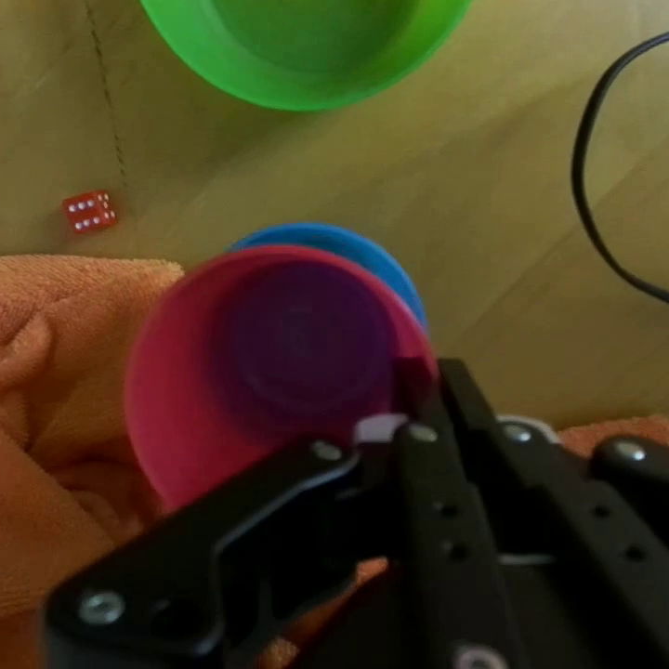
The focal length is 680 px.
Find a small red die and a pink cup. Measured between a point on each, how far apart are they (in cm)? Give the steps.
Small red die: at (89, 212), depth ≈ 27.7 cm
Pink cup: at (204, 382), depth ≈ 19.5 cm
Difference in the image plane ≈ 8.7 cm
Depth difference = 27.7 − 19.5 = 8.2 cm
Total distance = √(difference in the image plane² + depth difference²) = √(8.7² + 8.2²) = 12.0 cm
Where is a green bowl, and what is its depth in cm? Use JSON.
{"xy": [308, 46], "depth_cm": 26.6}
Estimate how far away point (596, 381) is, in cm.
29.5
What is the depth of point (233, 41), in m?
0.265
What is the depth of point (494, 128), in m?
0.272
